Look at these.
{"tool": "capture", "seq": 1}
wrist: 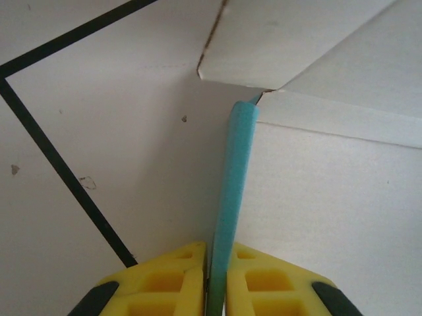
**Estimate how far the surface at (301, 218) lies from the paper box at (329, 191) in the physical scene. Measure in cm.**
1.7 centimetres

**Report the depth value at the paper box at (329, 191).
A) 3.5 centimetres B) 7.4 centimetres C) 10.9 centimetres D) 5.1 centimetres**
C

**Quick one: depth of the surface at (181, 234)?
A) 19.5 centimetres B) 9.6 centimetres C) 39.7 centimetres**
B

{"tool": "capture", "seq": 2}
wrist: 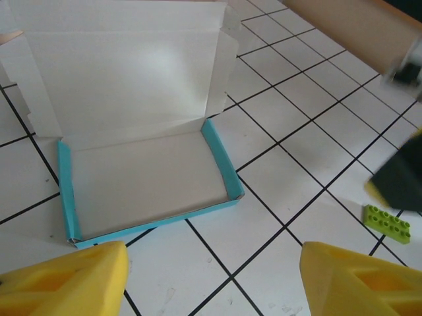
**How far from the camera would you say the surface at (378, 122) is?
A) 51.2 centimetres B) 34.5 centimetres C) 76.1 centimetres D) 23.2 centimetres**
A

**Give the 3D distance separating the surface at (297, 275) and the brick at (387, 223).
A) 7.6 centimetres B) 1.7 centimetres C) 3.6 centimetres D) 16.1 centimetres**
D

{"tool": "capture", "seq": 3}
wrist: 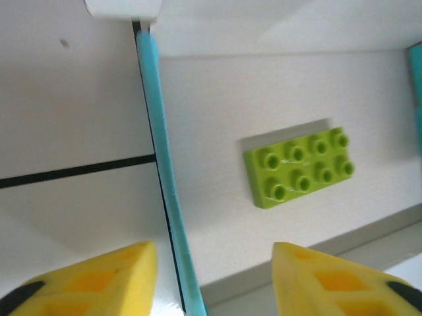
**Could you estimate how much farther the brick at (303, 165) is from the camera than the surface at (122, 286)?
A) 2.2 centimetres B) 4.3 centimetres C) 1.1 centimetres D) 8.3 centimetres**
D

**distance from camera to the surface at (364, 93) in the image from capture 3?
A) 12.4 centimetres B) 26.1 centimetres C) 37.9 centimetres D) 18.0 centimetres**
D

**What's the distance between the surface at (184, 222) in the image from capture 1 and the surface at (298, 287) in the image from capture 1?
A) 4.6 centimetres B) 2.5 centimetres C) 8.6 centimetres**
A

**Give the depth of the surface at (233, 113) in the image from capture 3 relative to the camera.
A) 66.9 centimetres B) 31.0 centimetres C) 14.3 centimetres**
C

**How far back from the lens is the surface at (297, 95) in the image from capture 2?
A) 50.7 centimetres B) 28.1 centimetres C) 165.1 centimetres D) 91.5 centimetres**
A

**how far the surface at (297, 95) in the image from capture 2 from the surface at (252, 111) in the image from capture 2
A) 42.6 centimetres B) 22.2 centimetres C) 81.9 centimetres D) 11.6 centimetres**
D

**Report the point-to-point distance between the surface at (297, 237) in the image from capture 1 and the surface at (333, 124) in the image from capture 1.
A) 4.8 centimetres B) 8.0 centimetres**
A

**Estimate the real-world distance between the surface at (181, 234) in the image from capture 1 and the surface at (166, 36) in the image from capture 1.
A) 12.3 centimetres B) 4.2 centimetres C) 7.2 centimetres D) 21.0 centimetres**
C

